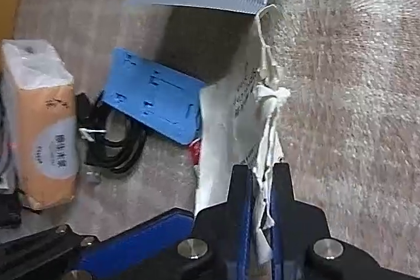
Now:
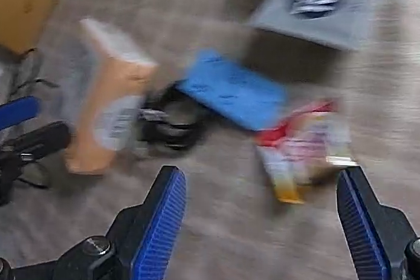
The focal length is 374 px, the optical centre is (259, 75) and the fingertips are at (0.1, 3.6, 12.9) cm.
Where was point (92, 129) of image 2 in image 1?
[35, 164]
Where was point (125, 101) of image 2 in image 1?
[54, 128]
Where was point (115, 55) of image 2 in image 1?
[24, 86]
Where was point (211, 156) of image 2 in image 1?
[155, 177]
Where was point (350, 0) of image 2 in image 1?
out of view
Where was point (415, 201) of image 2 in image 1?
[395, 238]
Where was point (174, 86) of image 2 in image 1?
[101, 97]
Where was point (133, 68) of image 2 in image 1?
[48, 92]
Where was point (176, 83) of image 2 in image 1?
[101, 94]
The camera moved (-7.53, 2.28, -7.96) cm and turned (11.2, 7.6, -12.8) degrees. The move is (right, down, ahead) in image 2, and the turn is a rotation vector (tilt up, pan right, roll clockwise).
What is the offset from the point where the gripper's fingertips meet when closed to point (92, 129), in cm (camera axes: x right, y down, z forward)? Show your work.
Match in image 1: (35, 164)
Lens distortion: too large to triangulate
Depth by eye ≈ 27.8 cm
Right of the camera ≈ -13.5 cm
Down from the camera ≈ 4.4 cm
From the fingertips = (right, down, depth) - fingertips = (-13.5, 4.4, 27.8) - (0.1, 3.6, 12.9) = (-13.6, 0.8, 14.9) cm
Between the fingers? no
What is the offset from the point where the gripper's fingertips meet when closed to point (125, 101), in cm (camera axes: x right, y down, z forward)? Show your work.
Match in image 1: (54, 128)
Lens distortion: too large to triangulate
Depth by eye ≈ 28.3 cm
Right of the camera ≈ -10.6 cm
Down from the camera ≈ 2.1 cm
From the fingertips = (right, down, depth) - fingertips = (-10.6, 2.1, 28.3) - (0.1, 3.6, 12.9) = (-10.7, -1.5, 15.4) cm
Between the fingers? no
